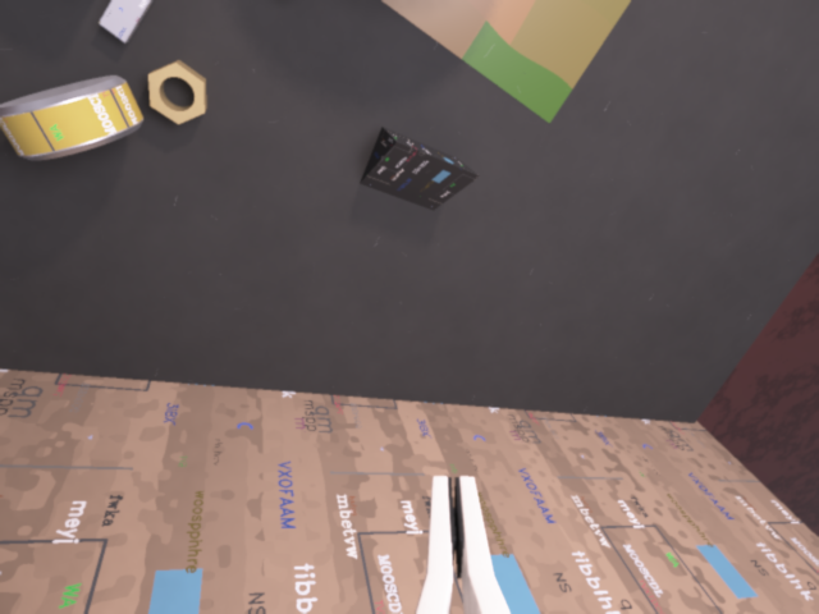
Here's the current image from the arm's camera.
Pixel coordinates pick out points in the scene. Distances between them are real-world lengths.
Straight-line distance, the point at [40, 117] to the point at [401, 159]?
25.2 centimeters
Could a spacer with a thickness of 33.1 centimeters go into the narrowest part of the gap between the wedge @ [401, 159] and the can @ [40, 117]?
no
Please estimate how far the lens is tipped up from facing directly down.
34 degrees
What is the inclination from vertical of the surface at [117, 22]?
90 degrees
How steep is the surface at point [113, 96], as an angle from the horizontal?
61 degrees
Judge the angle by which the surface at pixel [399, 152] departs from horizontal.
46 degrees
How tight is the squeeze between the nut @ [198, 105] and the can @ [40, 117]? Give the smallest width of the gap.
1.0 centimeters
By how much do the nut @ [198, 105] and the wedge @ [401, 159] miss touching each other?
14.2 centimeters
